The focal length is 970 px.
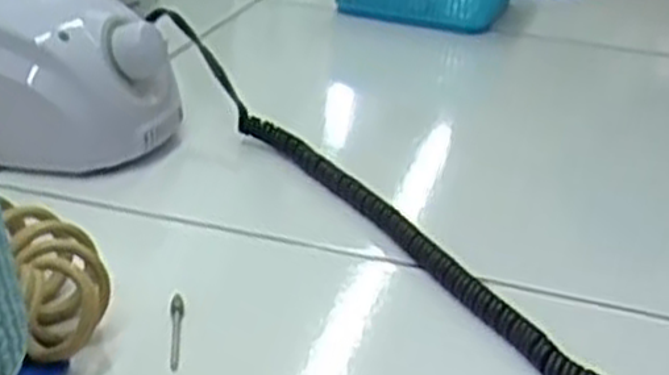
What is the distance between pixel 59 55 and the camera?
0.463 m

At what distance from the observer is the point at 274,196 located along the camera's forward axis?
0.521 m

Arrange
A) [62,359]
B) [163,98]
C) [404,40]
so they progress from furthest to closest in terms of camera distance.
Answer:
1. [404,40]
2. [163,98]
3. [62,359]

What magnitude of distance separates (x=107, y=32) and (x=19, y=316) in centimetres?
24.3

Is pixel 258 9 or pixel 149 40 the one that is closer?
pixel 149 40

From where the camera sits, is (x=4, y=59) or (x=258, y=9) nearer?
(x=4, y=59)

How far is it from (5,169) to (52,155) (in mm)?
27

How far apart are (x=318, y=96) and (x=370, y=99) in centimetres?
13.7

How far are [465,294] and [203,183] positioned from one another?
235 mm

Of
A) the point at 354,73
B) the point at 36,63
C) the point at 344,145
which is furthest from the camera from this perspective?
the point at 344,145

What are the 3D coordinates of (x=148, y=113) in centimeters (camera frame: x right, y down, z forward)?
(-9.5, -3.8, 49.8)

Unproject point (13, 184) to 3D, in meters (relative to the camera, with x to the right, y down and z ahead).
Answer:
(-0.155, -0.001, 0.471)

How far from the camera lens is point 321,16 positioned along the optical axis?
94.3cm

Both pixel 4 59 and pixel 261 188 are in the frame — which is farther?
pixel 261 188

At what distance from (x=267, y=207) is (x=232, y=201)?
3.8 centimetres

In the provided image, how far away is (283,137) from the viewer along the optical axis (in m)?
0.515

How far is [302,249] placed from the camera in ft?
1.421

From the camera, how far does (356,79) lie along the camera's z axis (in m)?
0.898

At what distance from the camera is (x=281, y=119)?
1.102m

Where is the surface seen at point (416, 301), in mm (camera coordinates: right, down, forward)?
(34, 47, 403)

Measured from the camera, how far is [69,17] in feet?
1.606

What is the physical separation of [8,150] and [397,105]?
0.508 metres

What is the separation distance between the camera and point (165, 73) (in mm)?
507
